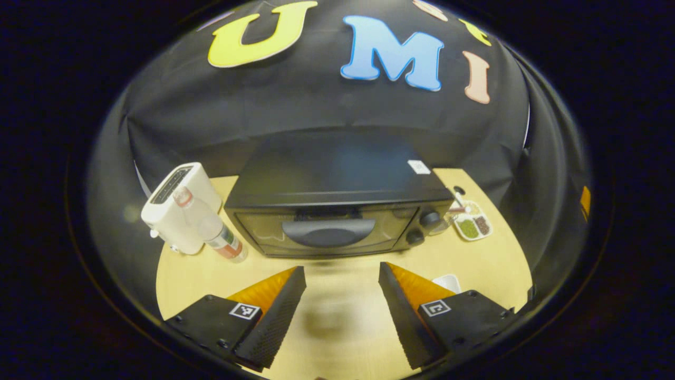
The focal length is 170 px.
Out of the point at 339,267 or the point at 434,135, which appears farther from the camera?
the point at 434,135

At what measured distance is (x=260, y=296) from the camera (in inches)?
3.34

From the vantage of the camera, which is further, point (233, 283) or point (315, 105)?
point (315, 105)

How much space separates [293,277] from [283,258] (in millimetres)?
198

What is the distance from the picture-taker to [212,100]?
350 millimetres

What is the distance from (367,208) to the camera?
17.5 cm

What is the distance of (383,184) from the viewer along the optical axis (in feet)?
0.630

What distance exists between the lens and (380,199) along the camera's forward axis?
0.571 feet

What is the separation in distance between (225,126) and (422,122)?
0.687 metres

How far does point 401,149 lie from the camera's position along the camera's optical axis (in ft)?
0.877

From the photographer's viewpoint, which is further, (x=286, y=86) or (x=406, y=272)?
(x=286, y=86)

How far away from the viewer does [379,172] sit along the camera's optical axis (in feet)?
0.695

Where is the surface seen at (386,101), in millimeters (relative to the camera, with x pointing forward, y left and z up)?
(452, -154, 329)

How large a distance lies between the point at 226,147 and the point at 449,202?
2.157ft

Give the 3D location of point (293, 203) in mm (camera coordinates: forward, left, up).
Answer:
(167, 45, -13)

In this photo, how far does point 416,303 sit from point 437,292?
0.020 meters

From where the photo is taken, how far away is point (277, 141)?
287 mm

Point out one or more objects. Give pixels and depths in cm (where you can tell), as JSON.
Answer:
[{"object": "wooden table", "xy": [211, 274], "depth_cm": 24.1}, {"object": "clear bottle", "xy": [219, 237]}, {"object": "dark handle", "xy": [328, 232]}, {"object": "white toaster", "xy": [175, 210]}, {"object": "white tray", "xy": [447, 282]}, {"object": "electric oven", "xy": [337, 211], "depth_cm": 17.6}]
